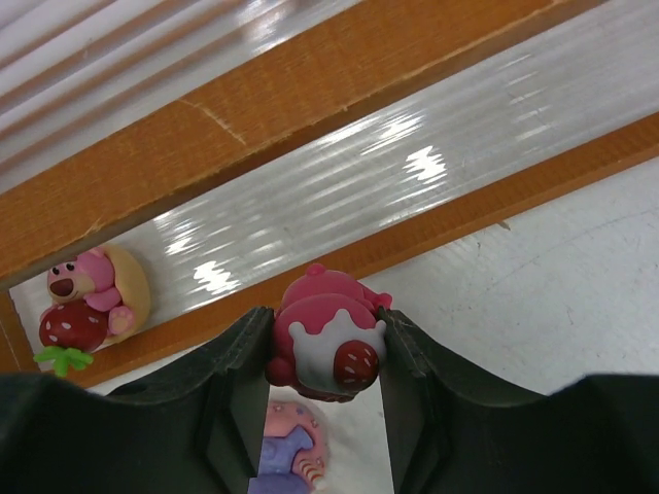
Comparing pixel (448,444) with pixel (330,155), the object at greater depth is pixel (330,155).
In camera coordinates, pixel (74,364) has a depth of 8.4 inches.
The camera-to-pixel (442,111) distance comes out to 9.0 inches.
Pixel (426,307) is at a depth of 9.3 inches.
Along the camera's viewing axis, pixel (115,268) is 9.4 inches out.
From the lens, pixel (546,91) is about 8.7 inches away.
